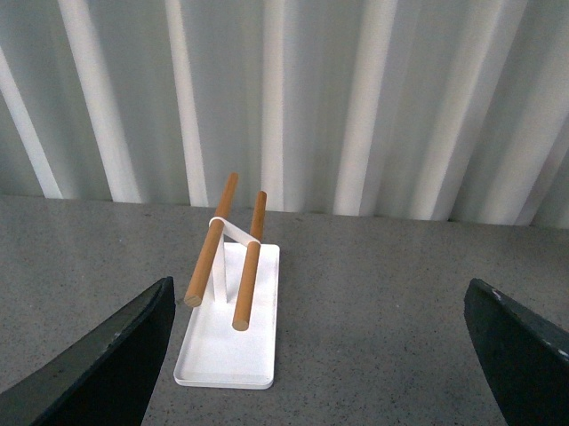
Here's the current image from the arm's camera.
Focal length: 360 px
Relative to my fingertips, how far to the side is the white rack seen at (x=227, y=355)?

75 mm to the left.

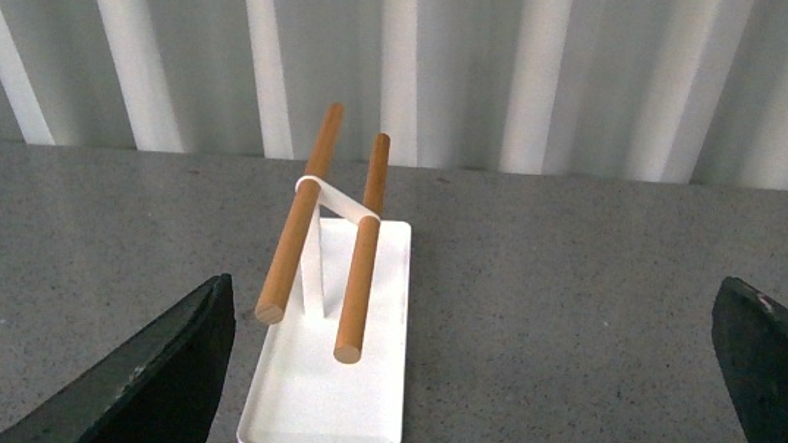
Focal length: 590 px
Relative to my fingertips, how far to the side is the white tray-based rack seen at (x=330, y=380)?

71 mm to the left.

